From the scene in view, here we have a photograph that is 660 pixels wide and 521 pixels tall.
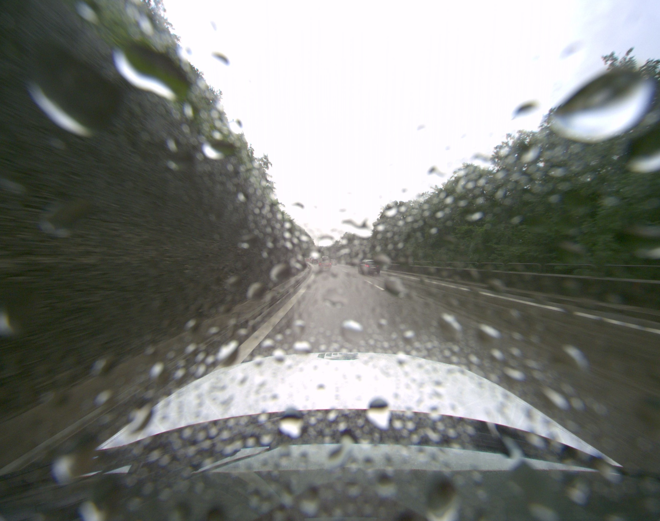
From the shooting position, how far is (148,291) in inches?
166

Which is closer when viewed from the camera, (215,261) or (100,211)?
(100,211)

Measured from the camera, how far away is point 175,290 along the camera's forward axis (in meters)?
4.96

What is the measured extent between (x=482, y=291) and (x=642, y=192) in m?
7.98

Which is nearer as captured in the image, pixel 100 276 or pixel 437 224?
pixel 100 276

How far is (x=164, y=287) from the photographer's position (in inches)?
182

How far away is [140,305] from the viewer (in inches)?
157

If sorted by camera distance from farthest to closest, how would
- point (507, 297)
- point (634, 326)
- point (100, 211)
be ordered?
1. point (507, 297)
2. point (634, 326)
3. point (100, 211)

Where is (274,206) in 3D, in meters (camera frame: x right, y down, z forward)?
(-4.76, -4.07, 19.53)

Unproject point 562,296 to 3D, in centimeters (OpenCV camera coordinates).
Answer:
(765, 125, 829)

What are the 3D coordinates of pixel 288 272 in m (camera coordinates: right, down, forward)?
(-3.35, 0.97, 17.74)

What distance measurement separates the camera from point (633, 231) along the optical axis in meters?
11.0

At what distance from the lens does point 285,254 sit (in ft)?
62.0

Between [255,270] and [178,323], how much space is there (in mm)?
5267

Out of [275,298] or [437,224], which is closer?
[275,298]

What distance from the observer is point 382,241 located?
213 ft

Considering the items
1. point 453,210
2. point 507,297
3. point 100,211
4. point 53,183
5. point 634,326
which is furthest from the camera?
point 453,210

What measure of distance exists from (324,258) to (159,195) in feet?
89.7

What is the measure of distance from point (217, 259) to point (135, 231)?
277cm

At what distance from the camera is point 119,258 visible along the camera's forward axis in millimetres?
3837

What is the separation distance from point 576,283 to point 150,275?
12005mm

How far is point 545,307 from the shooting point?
724 centimetres

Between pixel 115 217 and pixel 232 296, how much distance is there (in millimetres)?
3873
